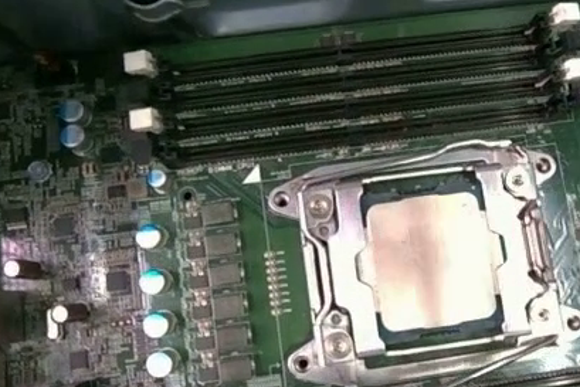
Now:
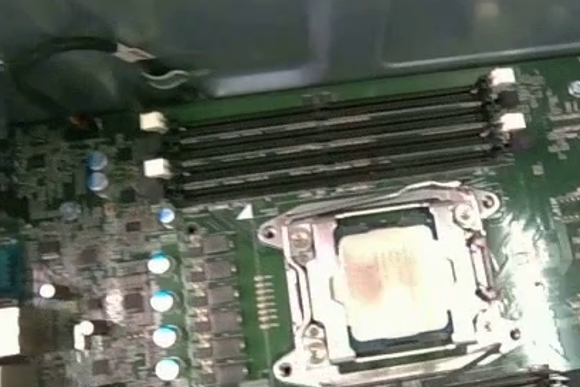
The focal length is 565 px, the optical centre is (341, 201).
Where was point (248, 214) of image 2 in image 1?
[256, 177]
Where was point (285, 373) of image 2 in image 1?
[301, 368]
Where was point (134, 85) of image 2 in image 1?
[115, 17]
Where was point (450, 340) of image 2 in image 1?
[498, 331]
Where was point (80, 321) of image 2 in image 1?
[54, 304]
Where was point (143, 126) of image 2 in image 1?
[128, 68]
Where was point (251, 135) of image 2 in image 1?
[259, 81]
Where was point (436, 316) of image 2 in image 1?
[482, 302]
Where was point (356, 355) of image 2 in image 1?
[386, 347]
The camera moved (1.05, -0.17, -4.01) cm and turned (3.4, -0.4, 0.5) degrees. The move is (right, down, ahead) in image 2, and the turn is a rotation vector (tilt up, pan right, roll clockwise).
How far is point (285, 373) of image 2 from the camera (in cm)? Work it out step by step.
Same point in image 1: (301, 368)
Lens distortion: small
With the camera's turn undone = (301, 368) rotated by (-3.4, 0.4, -0.5) degrees = (306, 405)
Disparity in y = 405 - 373 = 32 px
Pixels from centre = 405 - 201 = 204 px
Depth = (focal length * move down - pixels from centre * move ahead) / disparity = (565 * (-0.17) - 204 * (-4.01)) / 32 = (-96.05 - (-818.04)) / 32 = 721.99 / 32 = 22.6 cm
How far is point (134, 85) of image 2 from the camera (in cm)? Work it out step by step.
Same point in image 1: (115, 17)
Lens distortion: small
With the camera's turn undone = (115, 17) rotated by (-3.4, 0.4, -0.5) degrees = (122, 56)
Disparity in y = 56 - 85 = -29 px
Pixels from centre = 56 - 201 = -145 px
Depth = (focal length * move down - pixels from centre * move ahead) / disparity = (565 * (-0.17) - (-145) * (-4.01)) / (-29) = (-96.05 - 581.45) / (-29) = -677.5 / (-29) = 23.4 cm
